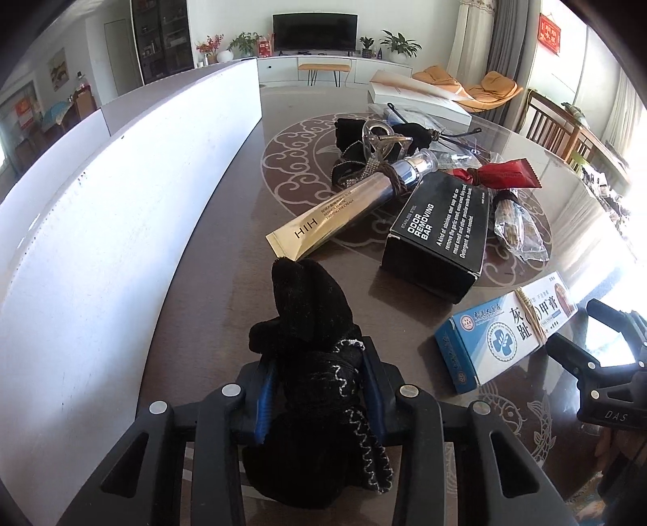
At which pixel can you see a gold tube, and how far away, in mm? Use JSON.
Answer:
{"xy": [348, 211], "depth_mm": 158}

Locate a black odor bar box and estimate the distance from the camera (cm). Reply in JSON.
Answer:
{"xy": [437, 235], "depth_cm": 13.0}

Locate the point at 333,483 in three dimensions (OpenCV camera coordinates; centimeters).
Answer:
(0.7, 7.8, 7.3)

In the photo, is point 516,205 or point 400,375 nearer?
point 400,375

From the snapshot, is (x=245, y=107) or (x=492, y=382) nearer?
(x=492, y=382)

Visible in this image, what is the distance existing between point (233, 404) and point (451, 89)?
210.1 cm

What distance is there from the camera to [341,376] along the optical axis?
0.293 ft

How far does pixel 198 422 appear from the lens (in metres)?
0.060

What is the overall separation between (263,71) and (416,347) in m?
2.974

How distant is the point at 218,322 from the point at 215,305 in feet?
0.038

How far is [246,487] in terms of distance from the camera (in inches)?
3.42

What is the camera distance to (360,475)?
77 millimetres

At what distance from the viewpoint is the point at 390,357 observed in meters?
0.127

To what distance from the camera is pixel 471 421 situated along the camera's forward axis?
5.9cm

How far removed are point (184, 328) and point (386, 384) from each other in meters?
0.118

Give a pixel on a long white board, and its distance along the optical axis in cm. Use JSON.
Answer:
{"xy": [121, 194], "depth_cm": 9.0}

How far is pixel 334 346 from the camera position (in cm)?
10.0

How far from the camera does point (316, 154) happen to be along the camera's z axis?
0.792 ft

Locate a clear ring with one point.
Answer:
(376, 134)

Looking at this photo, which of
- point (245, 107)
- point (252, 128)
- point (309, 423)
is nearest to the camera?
point (309, 423)

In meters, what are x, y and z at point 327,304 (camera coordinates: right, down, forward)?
(0.005, 0.010, 0.105)
